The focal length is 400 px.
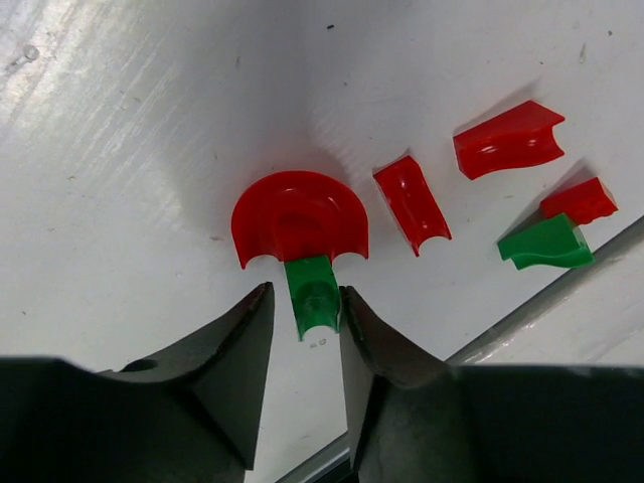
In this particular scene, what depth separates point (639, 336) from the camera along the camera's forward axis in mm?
271

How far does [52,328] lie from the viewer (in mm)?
159

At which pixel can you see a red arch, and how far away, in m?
(298,212), 0.135 m

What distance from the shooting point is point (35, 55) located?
103mm

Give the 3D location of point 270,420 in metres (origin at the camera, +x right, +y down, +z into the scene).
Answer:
(-0.030, 0.106, 0.237)

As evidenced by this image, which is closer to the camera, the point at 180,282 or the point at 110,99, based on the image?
the point at 110,99

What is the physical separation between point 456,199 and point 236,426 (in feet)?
0.411

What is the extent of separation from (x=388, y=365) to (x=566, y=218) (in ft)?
0.442

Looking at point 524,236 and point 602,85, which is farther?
point 524,236

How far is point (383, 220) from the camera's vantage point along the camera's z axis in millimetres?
163

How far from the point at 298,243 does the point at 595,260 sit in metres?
0.175

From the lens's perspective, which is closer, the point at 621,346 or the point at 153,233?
the point at 153,233

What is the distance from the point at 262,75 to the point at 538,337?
22.0 centimetres

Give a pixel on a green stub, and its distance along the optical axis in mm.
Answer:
(313, 293), 131 mm

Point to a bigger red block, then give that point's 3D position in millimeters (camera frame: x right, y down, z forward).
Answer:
(508, 139), at (67, -37, 139)

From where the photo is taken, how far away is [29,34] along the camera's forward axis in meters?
0.101

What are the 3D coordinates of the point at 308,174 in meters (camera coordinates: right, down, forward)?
(-0.004, -0.023, 0.129)

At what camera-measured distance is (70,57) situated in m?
0.105

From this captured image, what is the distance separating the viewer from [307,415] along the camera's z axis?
0.797ft

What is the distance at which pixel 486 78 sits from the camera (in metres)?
0.135
